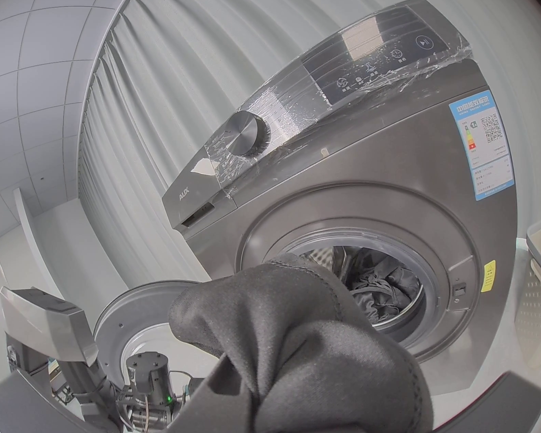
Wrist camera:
From the camera's point of view, is the surface at x=133, y=99 more than 2000 millimetres away?
no

Which one is less deep in the scene, the surface at x=183, y=84 or the surface at x=160, y=286?
From the camera's viewpoint, the closer of the surface at x=183, y=84 and the surface at x=160, y=286 is the surface at x=160, y=286.

Out of the surface at x=115, y=114 and the surface at x=314, y=213, which one is the farther away?
As for the surface at x=115, y=114 and the surface at x=314, y=213, the farther away is the surface at x=115, y=114.

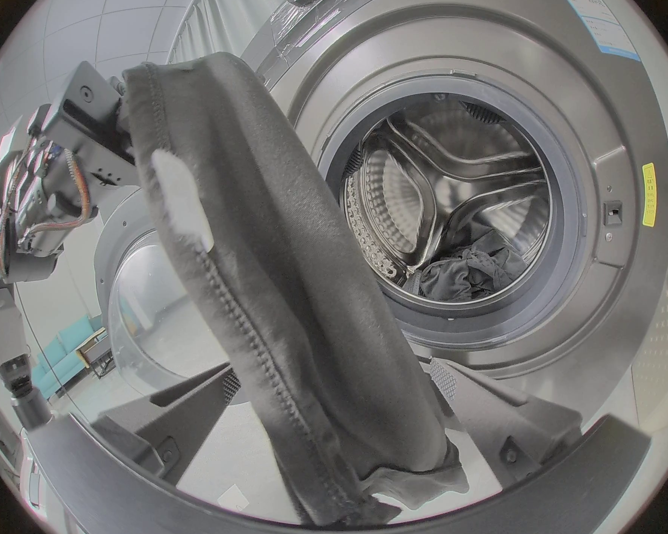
From the camera's point of view, is the drum located at x=463, y=270 more than 700 millimetres away?
no

Which one is less deep in the scene, the surface at x=406, y=269 or the surface at x=452, y=299?
From the camera's viewpoint, the closer of the surface at x=406, y=269 and the surface at x=452, y=299 is the surface at x=452, y=299.

Out of the surface at x=491, y=156 and the surface at x=435, y=94, which one is the farther away?
As for the surface at x=491, y=156 and the surface at x=435, y=94, the farther away is the surface at x=491, y=156.

